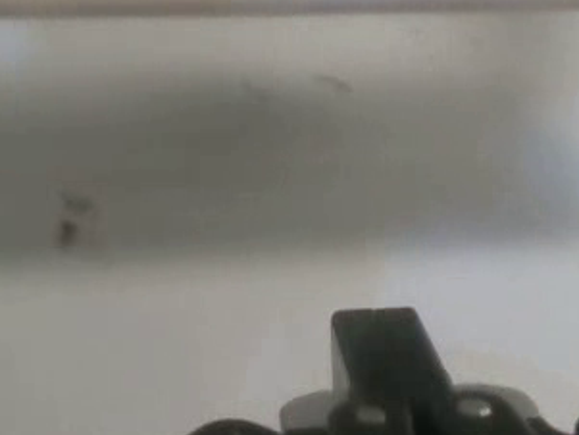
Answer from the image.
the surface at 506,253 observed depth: 34.7 cm.
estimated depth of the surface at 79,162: 32.6 cm.
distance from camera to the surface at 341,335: 16.4 cm.
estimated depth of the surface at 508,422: 13.7 cm.
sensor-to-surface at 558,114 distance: 37.3 cm.
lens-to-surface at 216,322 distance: 31.6 cm.
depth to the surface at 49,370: 29.9 cm.
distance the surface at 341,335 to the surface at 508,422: 3.3 cm.
